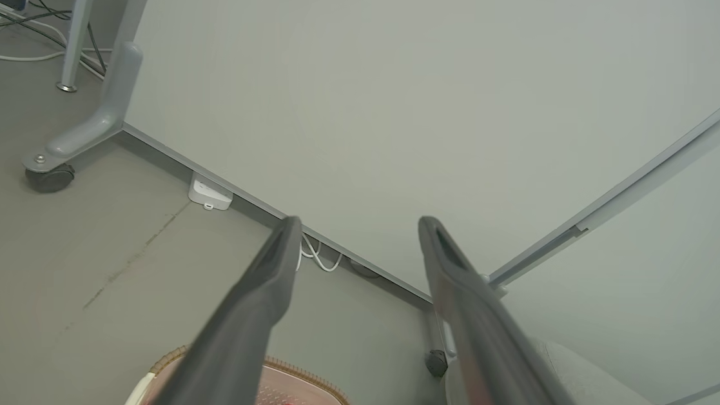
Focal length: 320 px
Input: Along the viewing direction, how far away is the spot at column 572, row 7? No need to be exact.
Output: 19 in.
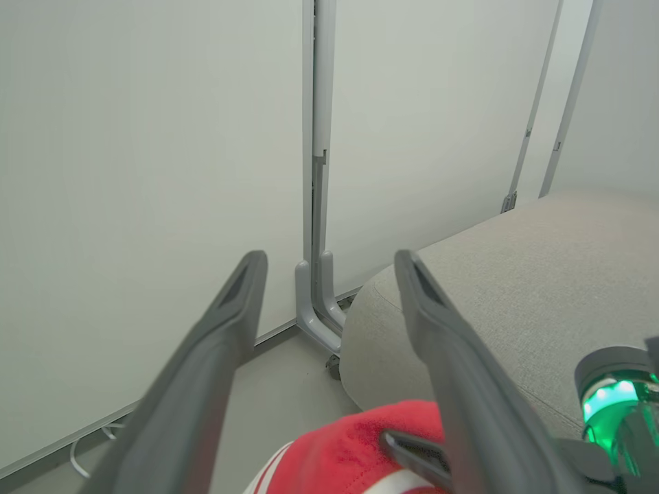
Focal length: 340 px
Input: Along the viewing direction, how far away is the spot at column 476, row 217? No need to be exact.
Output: 53 in.
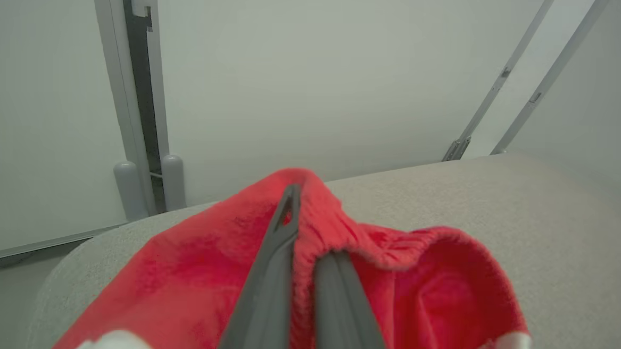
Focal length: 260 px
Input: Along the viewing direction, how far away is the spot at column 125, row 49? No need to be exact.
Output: 14 in.
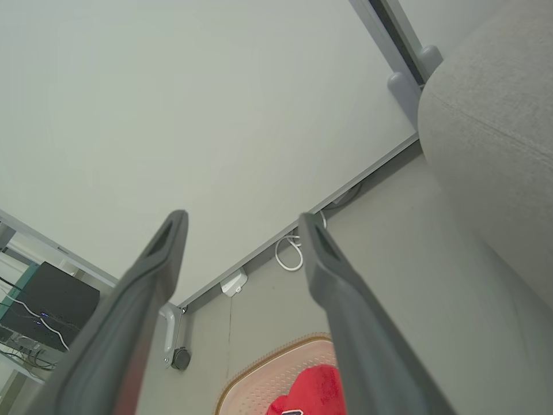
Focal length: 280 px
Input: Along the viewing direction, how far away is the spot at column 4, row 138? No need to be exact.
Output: 22 in.
